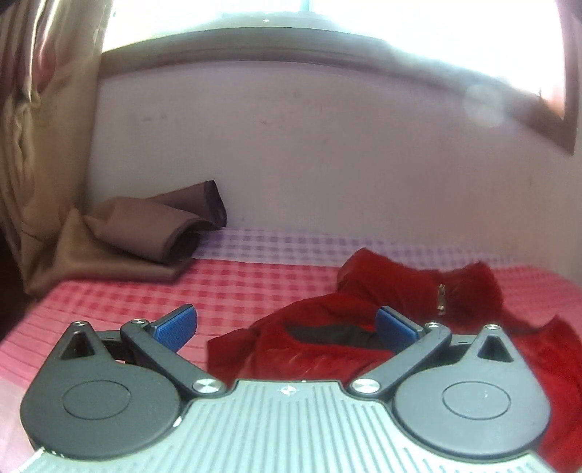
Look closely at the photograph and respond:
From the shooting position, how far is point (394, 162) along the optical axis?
43.5 cm

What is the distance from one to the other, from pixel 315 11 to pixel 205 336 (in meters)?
0.563

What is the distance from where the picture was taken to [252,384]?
0.203ft

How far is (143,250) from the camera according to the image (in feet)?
1.208

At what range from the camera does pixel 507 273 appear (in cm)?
43.7

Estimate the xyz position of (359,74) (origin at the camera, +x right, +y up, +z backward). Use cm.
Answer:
(11.2, 28.6, -38.5)

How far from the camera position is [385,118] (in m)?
0.408

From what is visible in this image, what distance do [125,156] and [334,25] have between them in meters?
0.487

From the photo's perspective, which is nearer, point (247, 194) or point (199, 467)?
point (199, 467)

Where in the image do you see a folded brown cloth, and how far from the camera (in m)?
[146,233], 0.385 m

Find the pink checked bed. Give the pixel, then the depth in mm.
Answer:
(236,287), 369 mm

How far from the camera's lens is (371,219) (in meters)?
0.486

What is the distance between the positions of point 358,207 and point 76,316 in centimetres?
49.5

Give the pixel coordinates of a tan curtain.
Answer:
(40, 138)

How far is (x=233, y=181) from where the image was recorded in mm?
486

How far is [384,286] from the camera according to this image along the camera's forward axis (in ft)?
1.011

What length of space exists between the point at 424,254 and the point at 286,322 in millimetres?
341

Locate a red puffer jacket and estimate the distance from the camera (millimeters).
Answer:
(397, 291), 304 millimeters

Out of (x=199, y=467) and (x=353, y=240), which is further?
(x=353, y=240)

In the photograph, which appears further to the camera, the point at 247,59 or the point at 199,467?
the point at 247,59

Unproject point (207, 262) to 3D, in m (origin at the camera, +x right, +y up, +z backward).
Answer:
(-0.137, -0.030, -0.415)
